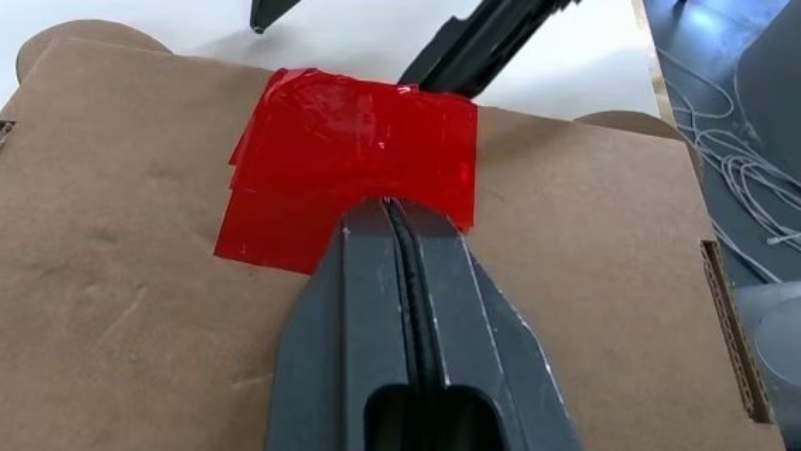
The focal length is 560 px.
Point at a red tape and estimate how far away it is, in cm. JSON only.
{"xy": [329, 142], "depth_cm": 11.3}
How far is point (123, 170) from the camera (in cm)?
11.0
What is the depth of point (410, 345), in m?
0.062
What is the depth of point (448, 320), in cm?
6.4
